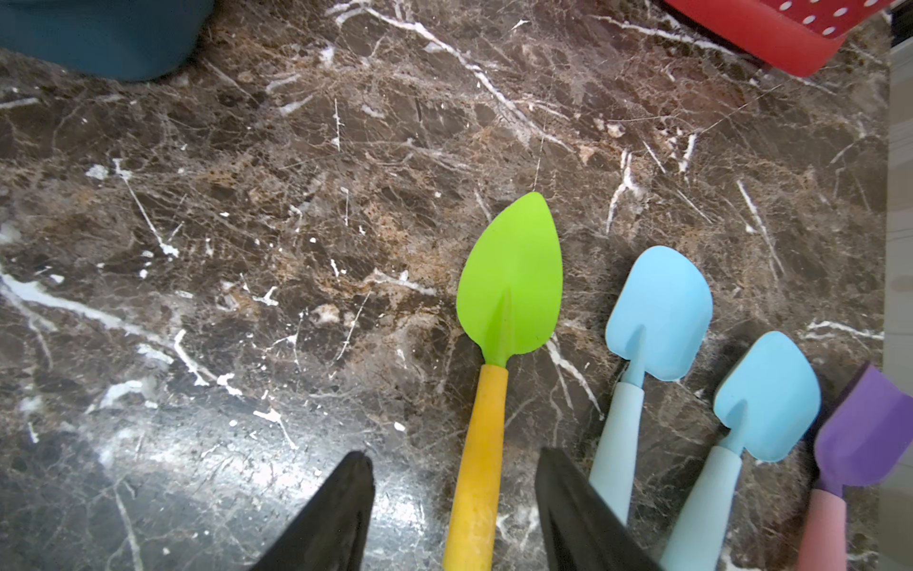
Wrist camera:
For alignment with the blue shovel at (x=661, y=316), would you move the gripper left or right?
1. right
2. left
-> 1
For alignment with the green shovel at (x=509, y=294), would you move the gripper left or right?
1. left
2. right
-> 2
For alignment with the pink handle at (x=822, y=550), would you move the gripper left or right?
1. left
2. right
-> 2
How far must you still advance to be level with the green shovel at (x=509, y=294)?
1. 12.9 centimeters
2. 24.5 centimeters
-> 1
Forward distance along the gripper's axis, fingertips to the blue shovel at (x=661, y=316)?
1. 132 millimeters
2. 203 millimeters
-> 1
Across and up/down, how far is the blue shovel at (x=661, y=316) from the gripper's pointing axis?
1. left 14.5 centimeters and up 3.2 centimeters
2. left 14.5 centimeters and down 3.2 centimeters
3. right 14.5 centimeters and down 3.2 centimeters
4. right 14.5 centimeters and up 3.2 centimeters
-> 3
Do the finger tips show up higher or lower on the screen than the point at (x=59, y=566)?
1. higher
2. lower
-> 1
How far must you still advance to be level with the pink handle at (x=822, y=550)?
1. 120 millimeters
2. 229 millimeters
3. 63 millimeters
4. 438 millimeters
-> 3
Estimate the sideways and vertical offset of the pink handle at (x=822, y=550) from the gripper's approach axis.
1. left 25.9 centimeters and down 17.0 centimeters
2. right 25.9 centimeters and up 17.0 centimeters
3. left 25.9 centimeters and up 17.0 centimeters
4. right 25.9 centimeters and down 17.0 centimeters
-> 4
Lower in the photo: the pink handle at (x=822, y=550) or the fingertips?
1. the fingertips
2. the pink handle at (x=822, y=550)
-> 2
